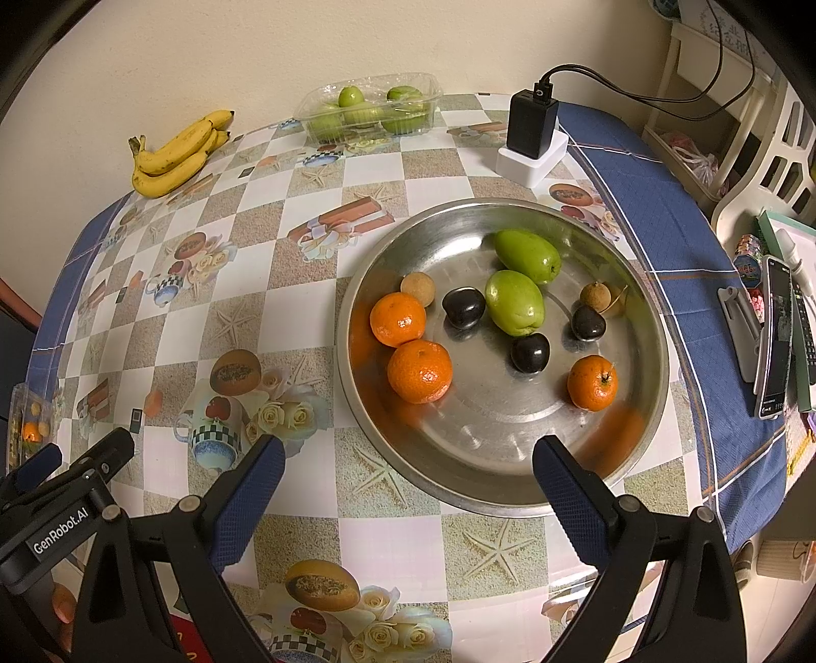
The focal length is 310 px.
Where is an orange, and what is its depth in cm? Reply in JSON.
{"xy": [421, 369], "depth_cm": 18.3}
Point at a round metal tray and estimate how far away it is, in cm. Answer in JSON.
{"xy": [465, 447], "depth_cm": 19.4}
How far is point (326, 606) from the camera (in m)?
0.154
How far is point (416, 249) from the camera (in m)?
0.237
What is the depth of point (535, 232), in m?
0.238
